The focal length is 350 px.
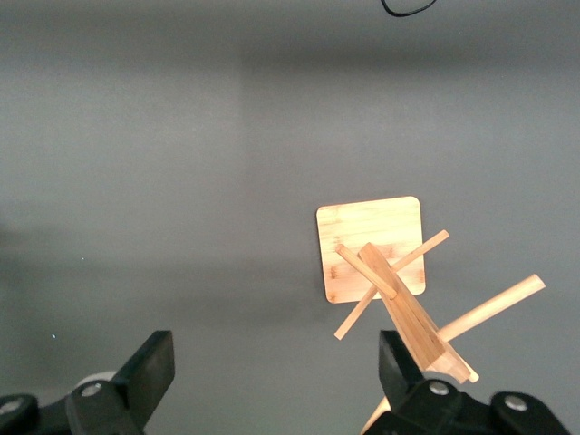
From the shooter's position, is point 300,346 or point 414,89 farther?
point 300,346

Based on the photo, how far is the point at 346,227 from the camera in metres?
0.556

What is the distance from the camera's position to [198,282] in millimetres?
591

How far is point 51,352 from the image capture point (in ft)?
2.036

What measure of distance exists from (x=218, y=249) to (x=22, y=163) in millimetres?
356

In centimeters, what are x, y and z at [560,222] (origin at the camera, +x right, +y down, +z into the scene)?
(42.4, 0.6, 55.0)

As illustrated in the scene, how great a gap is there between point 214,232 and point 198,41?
0.300m

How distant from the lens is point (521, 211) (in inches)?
21.69

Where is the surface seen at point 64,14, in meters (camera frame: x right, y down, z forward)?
(-0.355, -0.319, 0.541)

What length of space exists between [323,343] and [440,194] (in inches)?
12.36

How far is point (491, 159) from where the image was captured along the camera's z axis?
1.777ft

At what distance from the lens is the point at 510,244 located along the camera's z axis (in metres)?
0.559

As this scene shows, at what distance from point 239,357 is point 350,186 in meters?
0.348

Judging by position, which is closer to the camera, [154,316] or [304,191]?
[304,191]

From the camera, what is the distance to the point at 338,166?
0.554m

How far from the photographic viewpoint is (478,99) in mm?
530

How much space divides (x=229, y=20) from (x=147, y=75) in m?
0.155

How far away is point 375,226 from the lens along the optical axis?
0.554 meters

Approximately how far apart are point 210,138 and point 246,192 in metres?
0.103

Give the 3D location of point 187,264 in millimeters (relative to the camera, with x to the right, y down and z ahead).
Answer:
(-177, 76, 587)

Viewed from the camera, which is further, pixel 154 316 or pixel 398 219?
pixel 154 316
